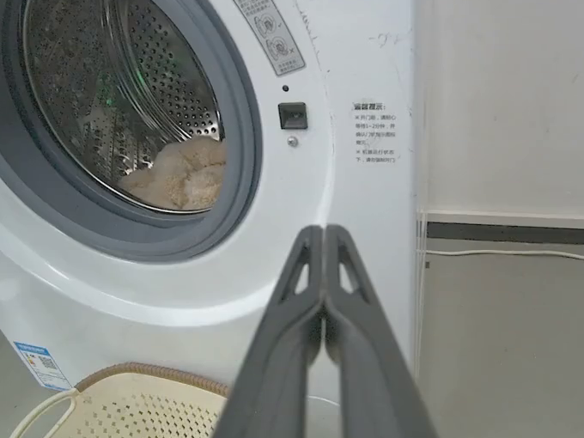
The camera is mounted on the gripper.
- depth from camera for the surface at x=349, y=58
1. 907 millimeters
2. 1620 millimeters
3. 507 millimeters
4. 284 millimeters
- 4. 284 millimeters
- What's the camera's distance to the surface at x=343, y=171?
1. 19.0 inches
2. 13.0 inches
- 2. 13.0 inches
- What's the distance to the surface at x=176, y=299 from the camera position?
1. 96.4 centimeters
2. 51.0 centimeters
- 2. 51.0 centimeters
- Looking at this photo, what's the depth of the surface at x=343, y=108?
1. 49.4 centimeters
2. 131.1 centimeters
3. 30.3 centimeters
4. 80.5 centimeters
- 3. 30.3 centimeters
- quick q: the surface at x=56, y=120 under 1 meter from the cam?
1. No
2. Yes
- 2. Yes
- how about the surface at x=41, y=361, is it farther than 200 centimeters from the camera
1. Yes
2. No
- 2. No
